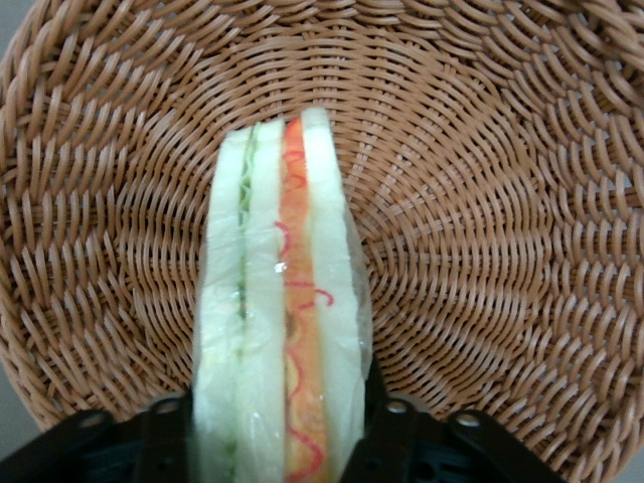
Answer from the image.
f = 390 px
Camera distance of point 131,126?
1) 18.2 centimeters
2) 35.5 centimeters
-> 1
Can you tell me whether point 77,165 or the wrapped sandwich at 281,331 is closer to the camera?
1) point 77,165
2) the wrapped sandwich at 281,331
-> 2
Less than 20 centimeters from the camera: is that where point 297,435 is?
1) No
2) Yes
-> 2
